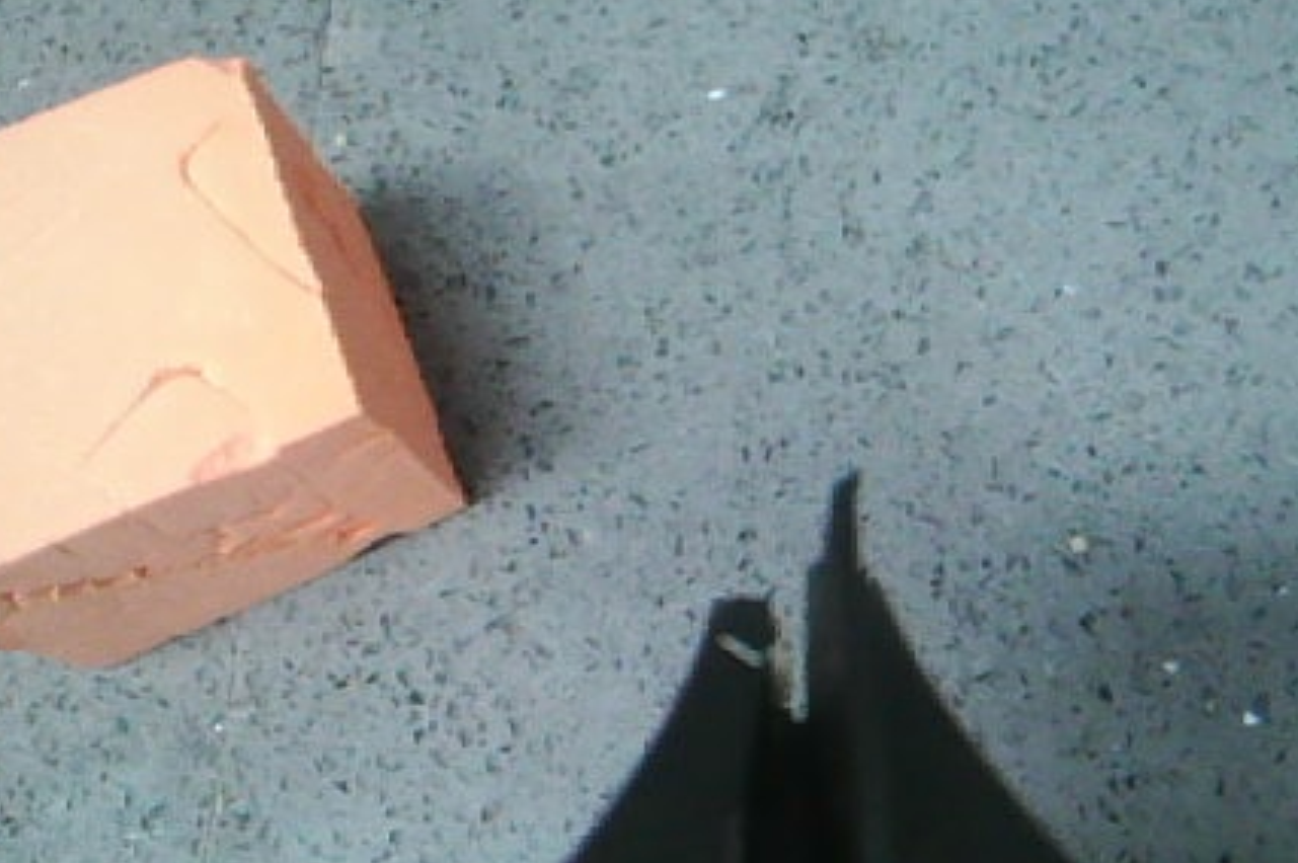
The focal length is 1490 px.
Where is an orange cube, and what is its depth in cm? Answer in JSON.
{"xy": [126, 396], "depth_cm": 19.4}
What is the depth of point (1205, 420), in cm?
24.8
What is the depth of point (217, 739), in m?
0.236
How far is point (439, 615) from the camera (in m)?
0.241
